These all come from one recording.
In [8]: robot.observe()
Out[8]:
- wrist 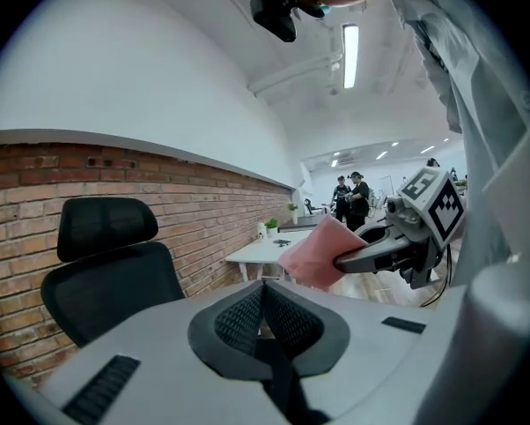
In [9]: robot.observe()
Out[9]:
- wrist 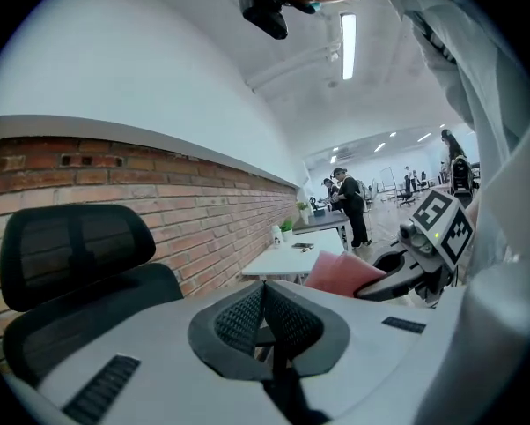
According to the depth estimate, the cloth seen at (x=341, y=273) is 0.5 feet from the camera.
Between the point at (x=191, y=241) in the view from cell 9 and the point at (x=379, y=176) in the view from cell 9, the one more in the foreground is the point at (x=191, y=241) in the view from cell 9.
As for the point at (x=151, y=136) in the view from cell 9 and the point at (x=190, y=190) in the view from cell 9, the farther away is the point at (x=190, y=190) in the view from cell 9.
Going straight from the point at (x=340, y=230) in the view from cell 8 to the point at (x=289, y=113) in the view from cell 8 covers 13.2 feet.
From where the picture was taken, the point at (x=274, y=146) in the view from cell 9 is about 6.1 feet away.
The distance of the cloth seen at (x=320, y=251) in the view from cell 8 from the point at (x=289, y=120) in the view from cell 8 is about 13.8 feet.
